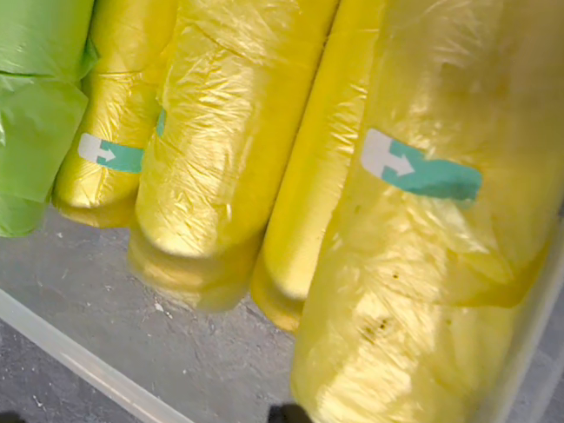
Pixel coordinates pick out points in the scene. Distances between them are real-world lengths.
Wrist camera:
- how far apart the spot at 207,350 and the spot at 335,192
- approx 127 millimetres
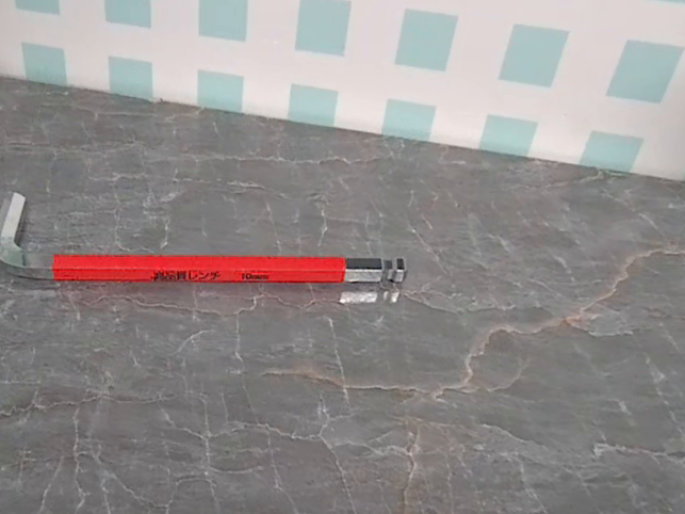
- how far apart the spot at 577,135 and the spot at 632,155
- approx 34 millimetres
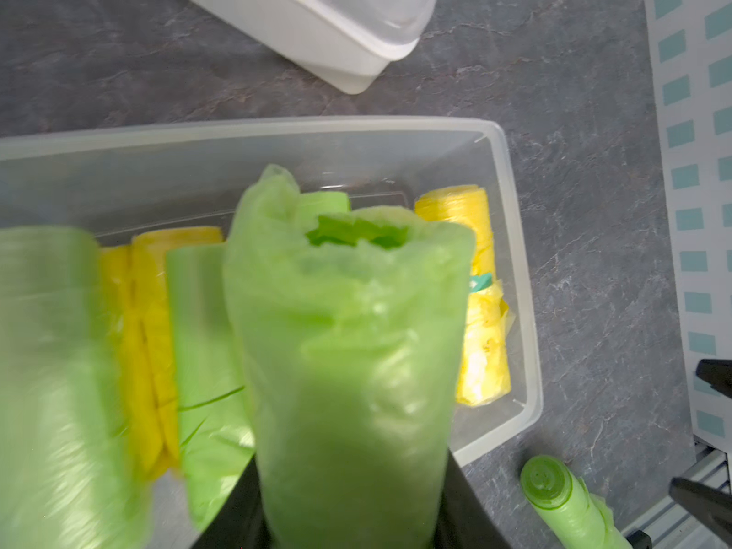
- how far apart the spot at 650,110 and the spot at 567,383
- approx 363 millimetres
